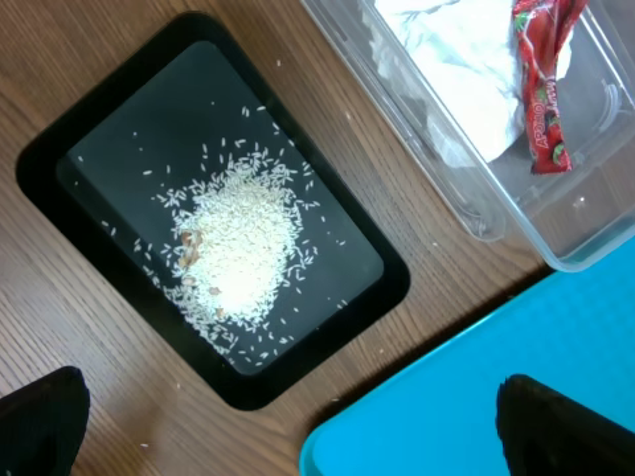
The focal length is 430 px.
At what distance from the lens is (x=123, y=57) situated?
0.325m

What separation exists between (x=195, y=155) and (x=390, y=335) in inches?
9.33

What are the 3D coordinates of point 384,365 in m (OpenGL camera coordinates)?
(0.063, -0.120, -0.407)

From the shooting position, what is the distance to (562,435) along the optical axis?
2.97 inches

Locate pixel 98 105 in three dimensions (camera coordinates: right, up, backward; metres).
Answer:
(-0.173, 0.105, -0.329)

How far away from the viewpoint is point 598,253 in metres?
0.293

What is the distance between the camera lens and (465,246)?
393 mm

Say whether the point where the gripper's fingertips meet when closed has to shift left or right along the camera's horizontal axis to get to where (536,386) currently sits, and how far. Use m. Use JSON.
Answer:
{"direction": "right", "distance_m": 0.049}

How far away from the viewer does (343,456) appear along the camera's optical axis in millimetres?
420

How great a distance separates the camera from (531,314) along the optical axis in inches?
16.28

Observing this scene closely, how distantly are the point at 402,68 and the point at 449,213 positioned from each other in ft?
0.441

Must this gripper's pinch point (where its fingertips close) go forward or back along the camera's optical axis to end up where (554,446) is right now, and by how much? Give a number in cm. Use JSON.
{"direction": "back", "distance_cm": 1.7}

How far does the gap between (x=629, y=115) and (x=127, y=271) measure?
452 millimetres

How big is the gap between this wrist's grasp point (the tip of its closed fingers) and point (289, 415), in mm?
339

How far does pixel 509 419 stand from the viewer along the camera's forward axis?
9.3 centimetres

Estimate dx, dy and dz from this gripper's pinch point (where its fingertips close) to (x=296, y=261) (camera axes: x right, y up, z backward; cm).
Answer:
(-1.3, 1.4, -28.0)

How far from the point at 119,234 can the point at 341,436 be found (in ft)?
0.917

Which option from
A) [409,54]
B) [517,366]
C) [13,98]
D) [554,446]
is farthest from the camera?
[517,366]

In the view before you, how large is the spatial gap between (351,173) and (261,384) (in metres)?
0.208

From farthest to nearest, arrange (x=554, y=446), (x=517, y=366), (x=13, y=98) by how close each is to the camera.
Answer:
(x=517, y=366)
(x=13, y=98)
(x=554, y=446)

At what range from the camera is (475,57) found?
33.4 cm

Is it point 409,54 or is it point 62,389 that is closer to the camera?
point 62,389

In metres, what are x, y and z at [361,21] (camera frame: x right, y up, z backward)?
(0.034, 0.167, -0.333)

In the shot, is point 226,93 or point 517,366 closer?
point 226,93

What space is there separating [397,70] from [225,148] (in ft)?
0.482

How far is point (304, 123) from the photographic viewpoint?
1.159ft

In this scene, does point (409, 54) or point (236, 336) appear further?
point (236, 336)
